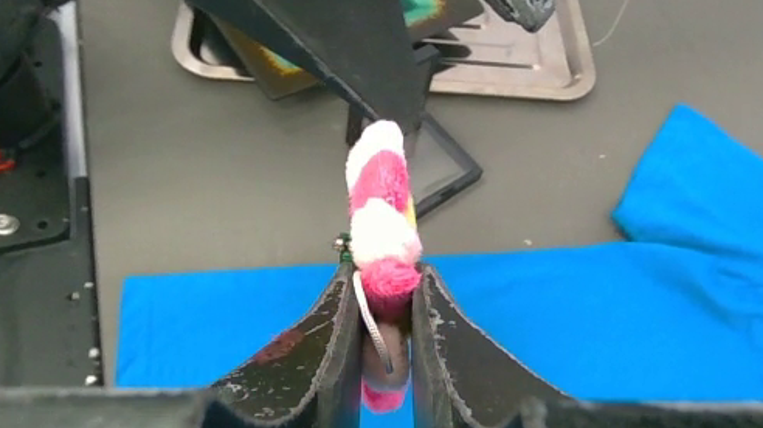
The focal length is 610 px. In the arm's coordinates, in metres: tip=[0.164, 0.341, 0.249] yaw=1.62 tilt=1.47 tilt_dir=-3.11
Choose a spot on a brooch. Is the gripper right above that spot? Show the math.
Brooch: pixel (382, 210)
Spot straight below the gripper: (389, 279)
Gap right in the image ≈ -0.005 m
Gap up in the image ≈ 0.001 m
Image right, in the arm's axes = (cos(yaw), sin(yaw)) = (cos(1.62), sin(1.62)) = (-0.049, 0.999)
Image up, in the arm's axes = (-sin(yaw), cos(yaw)) = (-0.999, -0.049)
Move = gap right * image right + gap up * image up = -0.005 * (-0.049, 0.999) + 0.001 * (-0.999, -0.049) = (-0.001, -0.005) m
Goal = tip + move = (0.164, 0.341) + (-0.001, -0.005) = (0.163, 0.336) m
Length of the move = sqrt((-0.001)^2 + (-0.005)^2) = 0.005 m
Lined up (within 0.02 m)? 0.005 < 0.02, so yes
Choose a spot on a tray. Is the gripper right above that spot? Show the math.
Tray: pixel (529, 53)
Spot straight below the gripper: (389, 279)
Gap right in the image ≈ 0.150 m
Gap up in the image ≈ 0.335 m
Image right, in the arm's axes = (cos(yaw), sin(yaw)) = (cos(1.62), sin(1.62)) = (-0.049, 0.999)
Image up, in the arm's axes = (-sin(yaw), cos(yaw)) = (-0.999, -0.049)
Move = gap right * image right + gap up * image up = 0.150 * (-0.049, 0.999) + 0.335 * (-0.999, -0.049) = (-0.342, 0.133) m
Goal = tip + move = (0.164, 0.341) + (-0.342, 0.133) = (-0.178, 0.474) m
Length of the move = sqrt((-0.342)^2 + 0.133^2) = 0.367 m
Lined up (within 0.02 m)? 0.367 >= 0.02, so no
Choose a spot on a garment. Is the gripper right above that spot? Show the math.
Garment: pixel (715, 241)
Spot straight below the gripper: (389, 279)
Gap right in the image ≈ 0.267 m
Gap up in the image ≈ 0.152 m
Image right, in the arm's axes = (cos(yaw), sin(yaw)) = (cos(1.62), sin(1.62)) = (-0.049, 0.999)
Image up, in the arm's axes = (-sin(yaw), cos(yaw)) = (-0.999, -0.049)
Move = gap right * image right + gap up * image up = 0.267 * (-0.049, 0.999) + 0.152 * (-0.999, -0.049) = (-0.165, 0.259) m
Goal = tip + move = (0.164, 0.341) + (-0.165, 0.259) = (-0.001, 0.600) m
Length of the move = sqrt((-0.165)^2 + 0.259^2) = 0.307 m
Lined up (within 0.02 m)? 0.307 >= 0.02, so no
